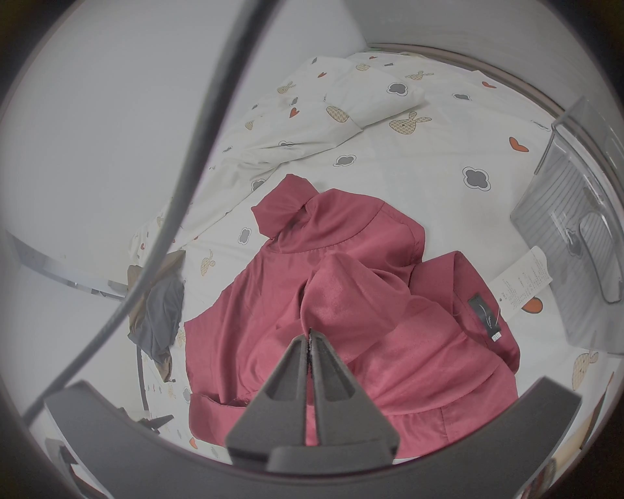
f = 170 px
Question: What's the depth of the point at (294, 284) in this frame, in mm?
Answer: Its depth is about 260mm.

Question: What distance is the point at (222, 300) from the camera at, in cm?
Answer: Looks like 31.0cm.

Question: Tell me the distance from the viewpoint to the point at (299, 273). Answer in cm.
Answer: Its depth is about 26.2cm.

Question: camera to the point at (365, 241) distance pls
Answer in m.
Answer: Approximately 0.225m.

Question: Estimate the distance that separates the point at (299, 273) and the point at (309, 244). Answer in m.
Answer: About 0.048m, straight-line.

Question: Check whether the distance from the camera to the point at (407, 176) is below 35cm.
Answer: yes

